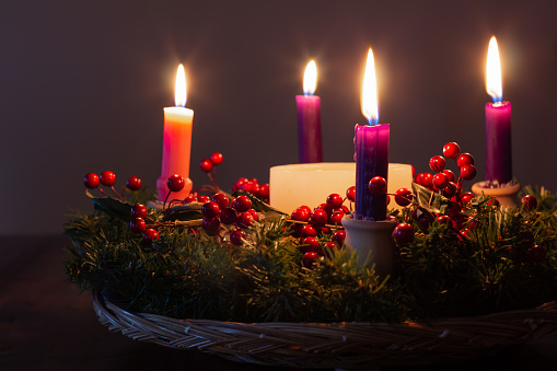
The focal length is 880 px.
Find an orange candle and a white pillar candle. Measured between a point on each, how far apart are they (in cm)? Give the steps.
Orange candle: at (176, 141), depth ≈ 70.0 cm
White pillar candle: at (324, 183), depth ≈ 64.7 cm
Gap in the image plane ≈ 11.9 cm
Depth gap = 70.0 − 64.7 = 5.3 cm
Total distance = √(gap in the image plane² + depth gap²) = √(11.9² + 5.3²) = 13.0 cm
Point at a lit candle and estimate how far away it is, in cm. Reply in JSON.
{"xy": [370, 149], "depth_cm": 52.7}
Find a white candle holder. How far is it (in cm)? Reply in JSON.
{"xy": [372, 242], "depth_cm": 52.5}
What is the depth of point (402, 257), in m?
0.544
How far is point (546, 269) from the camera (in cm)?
55.3
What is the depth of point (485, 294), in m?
0.530
